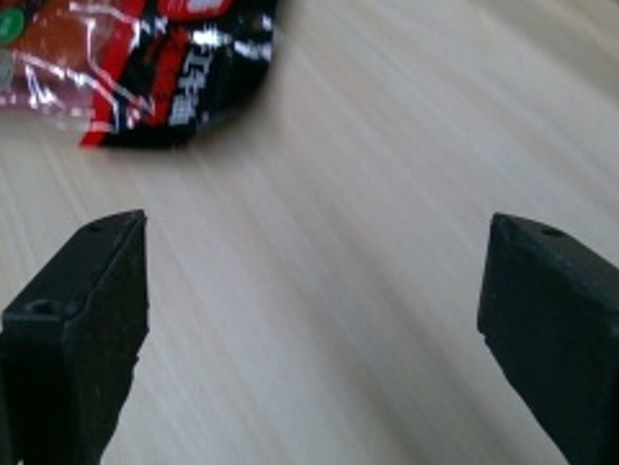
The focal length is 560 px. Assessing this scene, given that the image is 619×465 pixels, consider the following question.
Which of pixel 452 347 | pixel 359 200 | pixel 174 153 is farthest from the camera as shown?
pixel 174 153

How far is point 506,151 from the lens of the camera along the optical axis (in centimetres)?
18.2

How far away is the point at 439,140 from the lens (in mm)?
188

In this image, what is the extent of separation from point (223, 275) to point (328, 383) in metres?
0.050

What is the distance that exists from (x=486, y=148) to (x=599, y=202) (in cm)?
3.6

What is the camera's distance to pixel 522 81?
0.190m

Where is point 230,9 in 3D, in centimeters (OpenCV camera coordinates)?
(-3.1, -8.9, 21.8)

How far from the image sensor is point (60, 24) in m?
0.217

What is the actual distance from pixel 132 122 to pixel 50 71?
1.79 inches

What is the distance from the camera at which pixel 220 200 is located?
0.198m

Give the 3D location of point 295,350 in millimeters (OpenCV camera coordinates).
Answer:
(-5, 36, 173)

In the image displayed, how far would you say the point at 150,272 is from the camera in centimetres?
19.4

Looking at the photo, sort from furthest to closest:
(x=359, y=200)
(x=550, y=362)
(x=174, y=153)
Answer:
1. (x=174, y=153)
2. (x=359, y=200)
3. (x=550, y=362)

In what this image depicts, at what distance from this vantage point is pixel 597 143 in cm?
17.7

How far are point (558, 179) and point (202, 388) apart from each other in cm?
12.6

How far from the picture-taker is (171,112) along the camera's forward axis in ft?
0.666

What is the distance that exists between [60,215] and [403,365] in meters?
0.139

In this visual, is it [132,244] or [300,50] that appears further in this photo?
[300,50]

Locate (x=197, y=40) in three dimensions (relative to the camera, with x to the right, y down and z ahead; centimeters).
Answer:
(-4.4, -7.6, 21.5)

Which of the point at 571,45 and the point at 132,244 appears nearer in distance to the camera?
the point at 132,244

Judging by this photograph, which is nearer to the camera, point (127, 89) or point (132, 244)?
point (132, 244)

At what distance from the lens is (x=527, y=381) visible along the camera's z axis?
91 millimetres
